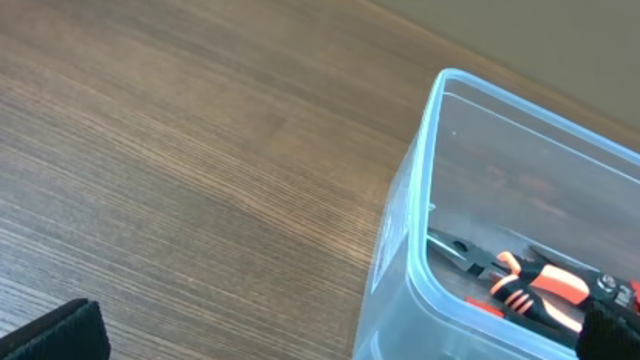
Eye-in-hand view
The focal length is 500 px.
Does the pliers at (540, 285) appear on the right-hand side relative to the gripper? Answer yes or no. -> Yes.
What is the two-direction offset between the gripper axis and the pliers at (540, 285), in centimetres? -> Right: 13.1 centimetres, then down: 16.1 centimetres.
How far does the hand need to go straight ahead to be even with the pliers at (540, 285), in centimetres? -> About 19.3 centimetres.
